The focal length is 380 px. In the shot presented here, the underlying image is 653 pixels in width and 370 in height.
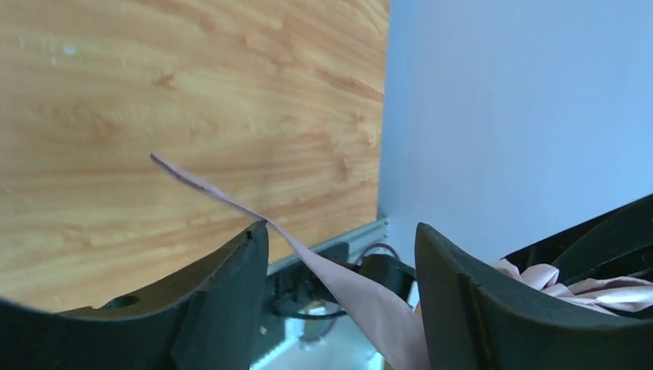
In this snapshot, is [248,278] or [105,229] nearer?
[248,278]

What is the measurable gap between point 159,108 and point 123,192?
0.077 m

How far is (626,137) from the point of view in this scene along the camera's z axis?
60.7 centimetres

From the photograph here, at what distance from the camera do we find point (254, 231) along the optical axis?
0.129 metres

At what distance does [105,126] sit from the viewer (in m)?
0.289

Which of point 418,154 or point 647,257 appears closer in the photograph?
point 647,257

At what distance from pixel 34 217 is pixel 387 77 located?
2.267 feet

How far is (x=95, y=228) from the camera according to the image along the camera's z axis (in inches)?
11.45

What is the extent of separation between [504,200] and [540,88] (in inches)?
8.53

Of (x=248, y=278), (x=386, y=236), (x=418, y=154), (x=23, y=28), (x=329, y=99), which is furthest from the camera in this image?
(x=386, y=236)

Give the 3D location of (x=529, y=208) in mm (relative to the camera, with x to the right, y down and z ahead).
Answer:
(385, 45, 692)

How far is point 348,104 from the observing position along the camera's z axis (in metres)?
0.631

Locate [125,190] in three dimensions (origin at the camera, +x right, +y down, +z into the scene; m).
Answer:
(-0.160, 0.005, 0.309)

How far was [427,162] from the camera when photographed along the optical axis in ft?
2.572

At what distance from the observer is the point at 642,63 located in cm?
58.9

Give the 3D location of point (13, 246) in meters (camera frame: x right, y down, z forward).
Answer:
(-0.199, 0.039, 0.247)

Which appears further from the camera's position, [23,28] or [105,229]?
[105,229]

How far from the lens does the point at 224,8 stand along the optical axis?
377 mm

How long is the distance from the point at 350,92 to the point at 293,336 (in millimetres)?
392

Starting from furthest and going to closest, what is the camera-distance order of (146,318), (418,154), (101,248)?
(418,154)
(101,248)
(146,318)

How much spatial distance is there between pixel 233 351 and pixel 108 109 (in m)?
0.256

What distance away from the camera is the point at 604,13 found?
2.001ft

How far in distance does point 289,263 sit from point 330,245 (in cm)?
11.3
